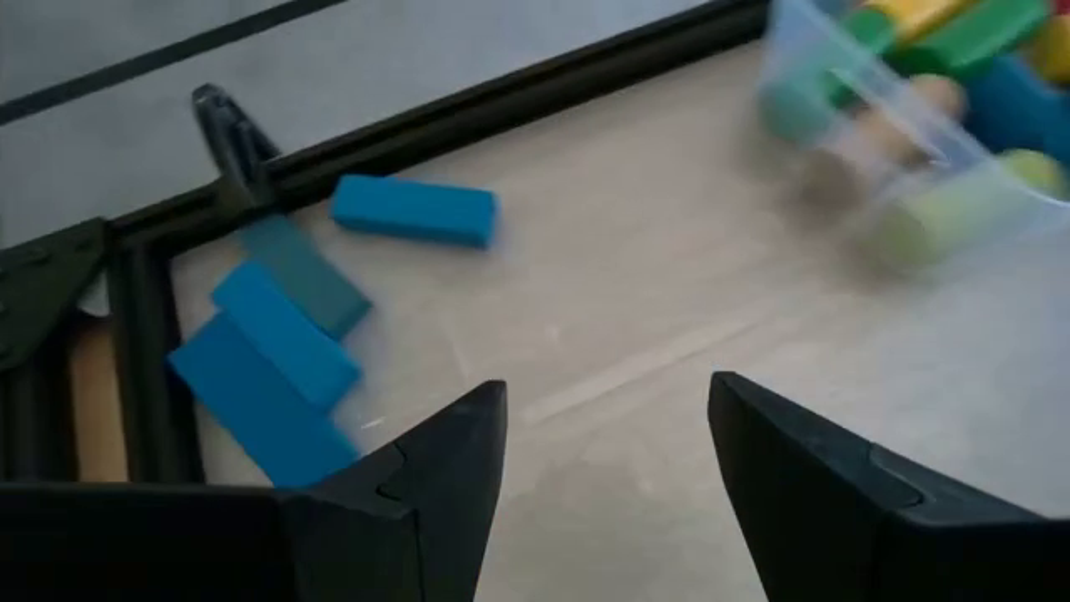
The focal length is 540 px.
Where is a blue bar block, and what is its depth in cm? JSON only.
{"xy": [306, 357], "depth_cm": 23.0}
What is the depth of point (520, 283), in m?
0.253
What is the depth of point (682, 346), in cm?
23.9
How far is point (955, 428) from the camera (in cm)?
22.0
